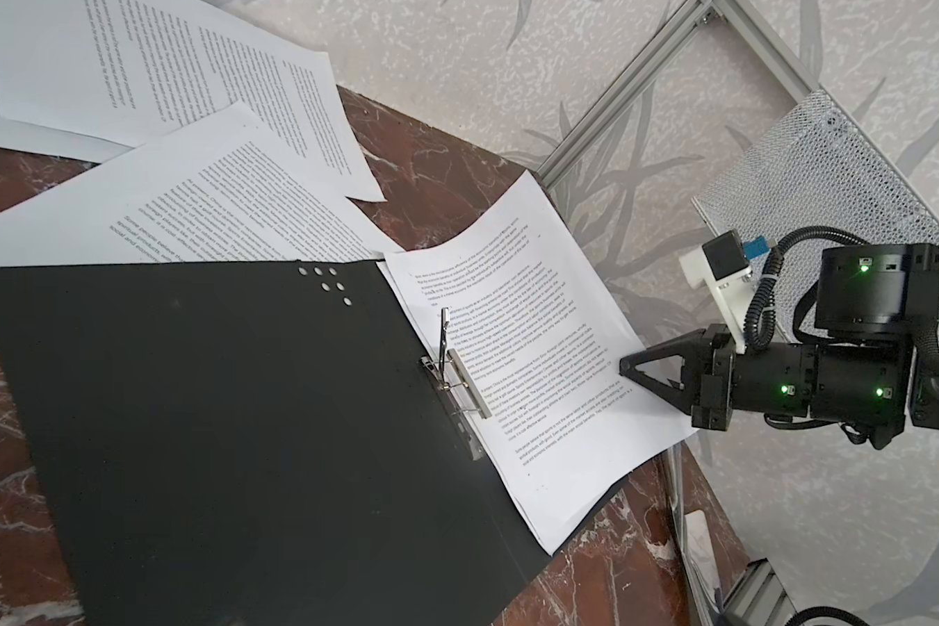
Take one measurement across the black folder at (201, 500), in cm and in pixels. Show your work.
Real span ≈ 26.1 cm
Edges: (72, 577), (425, 370)
Span in the image = √((425 − 72)² + (577 − 370)²) = 409 px
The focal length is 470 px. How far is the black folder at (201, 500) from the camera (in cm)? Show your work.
Depth = focal length × real span / span in the image = 470 × 26.1 / 409 = 30.0 cm
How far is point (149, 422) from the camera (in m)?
0.263
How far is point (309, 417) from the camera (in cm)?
32.9
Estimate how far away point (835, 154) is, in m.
0.602
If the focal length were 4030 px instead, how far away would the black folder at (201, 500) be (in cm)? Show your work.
Depth = focal length × real span / span in the image = 4030 × 26.1 / 409 = 257.2 cm
